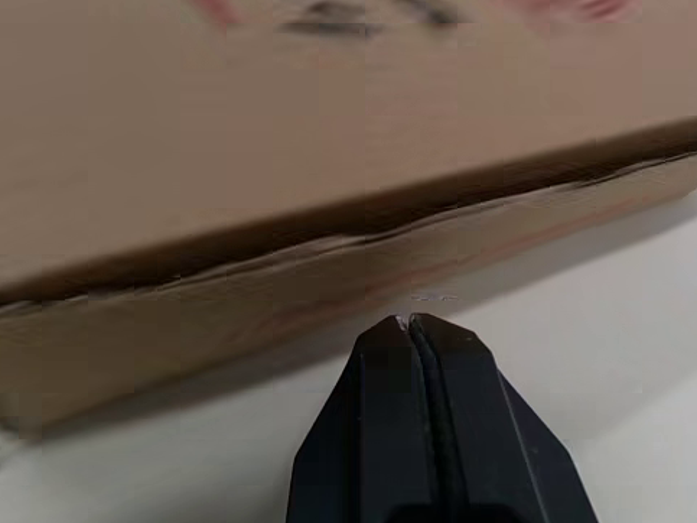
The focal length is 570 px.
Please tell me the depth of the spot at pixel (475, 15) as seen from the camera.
108 millimetres
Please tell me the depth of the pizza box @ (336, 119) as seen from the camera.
80 millimetres
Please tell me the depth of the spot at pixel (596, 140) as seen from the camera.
98 millimetres
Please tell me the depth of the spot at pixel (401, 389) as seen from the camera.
69 millimetres
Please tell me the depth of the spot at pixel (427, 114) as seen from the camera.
87 millimetres
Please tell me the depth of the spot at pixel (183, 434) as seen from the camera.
95 millimetres
